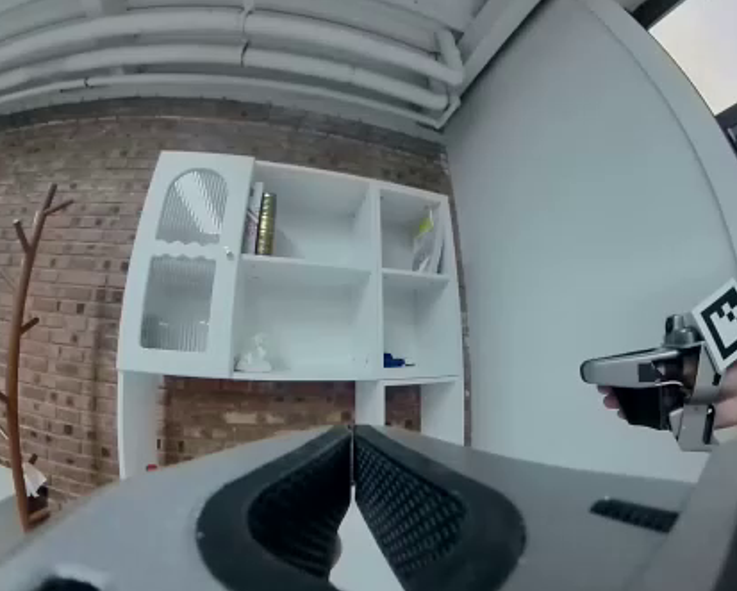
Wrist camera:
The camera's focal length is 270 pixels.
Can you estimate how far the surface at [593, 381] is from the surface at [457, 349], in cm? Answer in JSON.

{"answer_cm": 62.6}

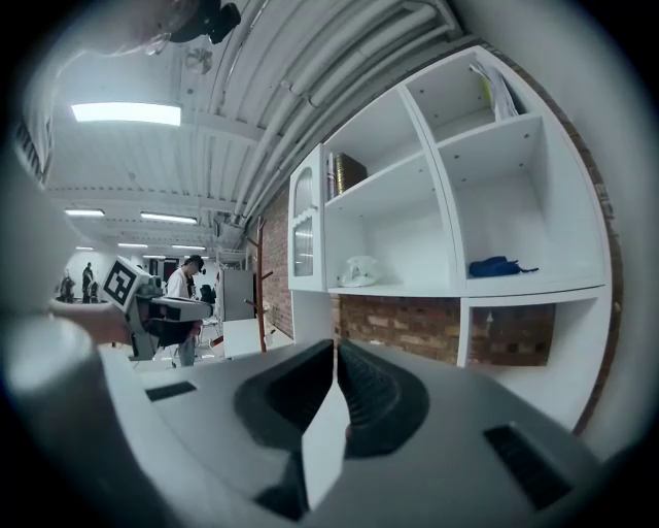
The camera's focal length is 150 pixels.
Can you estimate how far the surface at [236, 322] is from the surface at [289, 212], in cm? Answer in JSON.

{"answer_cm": 197.3}

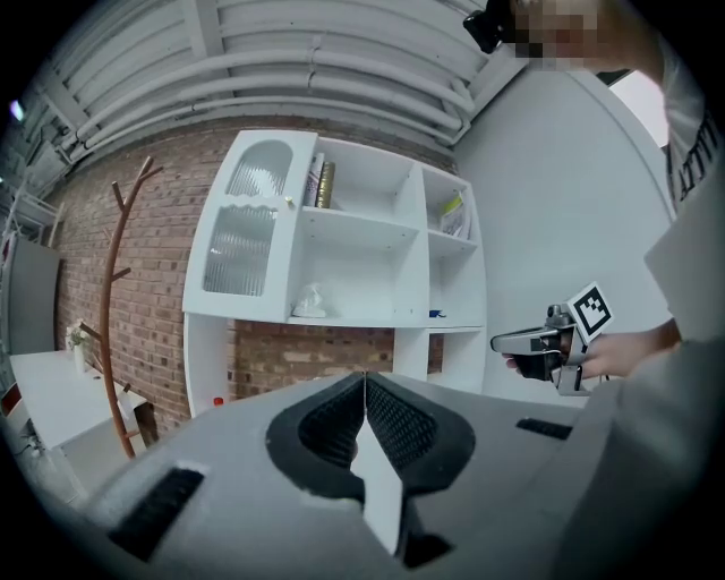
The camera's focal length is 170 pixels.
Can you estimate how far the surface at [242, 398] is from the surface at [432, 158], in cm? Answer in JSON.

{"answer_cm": 190.3}

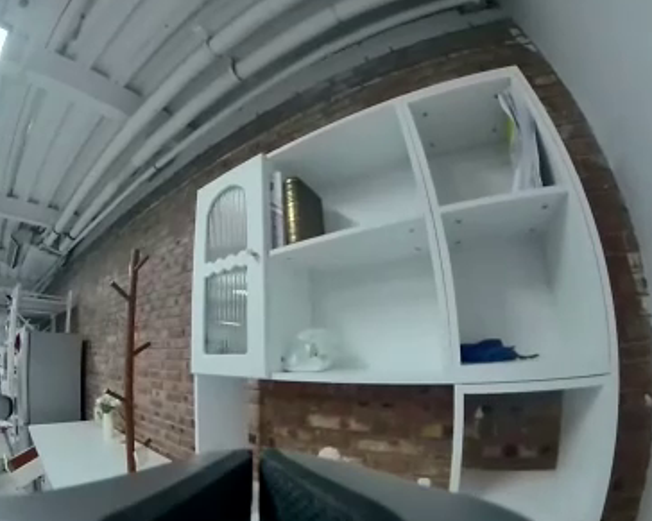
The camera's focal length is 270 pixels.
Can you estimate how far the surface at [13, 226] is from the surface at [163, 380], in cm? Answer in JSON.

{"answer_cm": 340.6}

